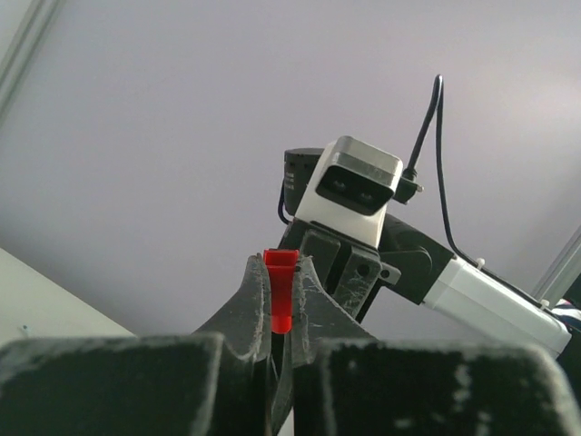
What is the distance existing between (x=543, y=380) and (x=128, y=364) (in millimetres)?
35

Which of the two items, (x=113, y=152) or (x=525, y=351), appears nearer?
(x=525, y=351)

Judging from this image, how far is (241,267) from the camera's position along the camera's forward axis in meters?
0.73

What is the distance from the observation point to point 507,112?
2.233 feet

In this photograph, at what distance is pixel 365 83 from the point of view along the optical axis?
2.257 ft

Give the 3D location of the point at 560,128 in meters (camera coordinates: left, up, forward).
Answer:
(-0.472, 0.156, 0.679)

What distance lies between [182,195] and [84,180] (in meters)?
0.19

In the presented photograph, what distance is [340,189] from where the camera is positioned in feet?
0.77

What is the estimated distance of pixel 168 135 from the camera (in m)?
0.71

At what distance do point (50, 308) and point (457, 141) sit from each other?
74.2 centimetres

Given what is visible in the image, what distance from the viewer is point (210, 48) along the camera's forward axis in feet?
2.28

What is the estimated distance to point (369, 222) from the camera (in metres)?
0.25

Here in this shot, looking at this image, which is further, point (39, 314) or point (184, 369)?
point (39, 314)

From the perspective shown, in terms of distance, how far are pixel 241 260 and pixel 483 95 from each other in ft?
1.71

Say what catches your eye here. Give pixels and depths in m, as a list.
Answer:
- red cap (280, 289): 0.109 m

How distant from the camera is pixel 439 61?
678 millimetres

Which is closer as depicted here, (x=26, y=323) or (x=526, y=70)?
(x=26, y=323)

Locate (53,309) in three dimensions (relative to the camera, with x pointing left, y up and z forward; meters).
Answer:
(0.385, -0.148, 0.625)
